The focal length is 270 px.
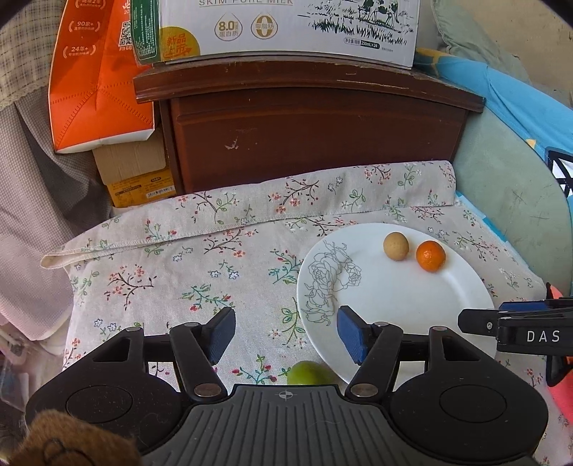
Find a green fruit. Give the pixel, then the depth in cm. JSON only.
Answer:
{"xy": [308, 373], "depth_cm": 16.5}

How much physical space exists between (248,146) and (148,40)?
7.27 inches

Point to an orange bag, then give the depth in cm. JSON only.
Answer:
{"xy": [96, 79], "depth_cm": 24.3}

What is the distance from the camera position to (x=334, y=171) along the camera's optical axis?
0.31 metres

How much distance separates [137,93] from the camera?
7.69 inches

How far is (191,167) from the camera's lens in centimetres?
28.1

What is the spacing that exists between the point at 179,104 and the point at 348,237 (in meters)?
0.22

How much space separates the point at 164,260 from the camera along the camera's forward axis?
0.25 meters

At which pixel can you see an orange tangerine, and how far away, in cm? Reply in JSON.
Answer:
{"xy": [430, 256], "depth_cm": 23.9}

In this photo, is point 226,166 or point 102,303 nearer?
point 102,303

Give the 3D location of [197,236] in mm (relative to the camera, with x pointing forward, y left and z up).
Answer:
(283, 98, 13)

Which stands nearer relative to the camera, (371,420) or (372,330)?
(371,420)

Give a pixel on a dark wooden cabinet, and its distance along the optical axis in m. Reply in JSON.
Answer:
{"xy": [314, 132], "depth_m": 0.292}

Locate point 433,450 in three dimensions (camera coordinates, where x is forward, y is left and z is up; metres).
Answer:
(0.035, -0.029, -0.040)

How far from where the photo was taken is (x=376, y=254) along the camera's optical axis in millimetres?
266

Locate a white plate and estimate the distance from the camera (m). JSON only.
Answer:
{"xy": [401, 304], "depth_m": 0.223}

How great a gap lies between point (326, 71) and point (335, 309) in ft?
0.76

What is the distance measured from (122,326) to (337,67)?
0.32m

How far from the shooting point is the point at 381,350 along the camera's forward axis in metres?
0.08

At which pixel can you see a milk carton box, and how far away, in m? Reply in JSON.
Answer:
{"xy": [286, 29], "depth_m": 0.232}

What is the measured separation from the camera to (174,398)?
5.4 centimetres

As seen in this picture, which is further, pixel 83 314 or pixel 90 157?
pixel 90 157

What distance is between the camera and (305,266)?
0.24m
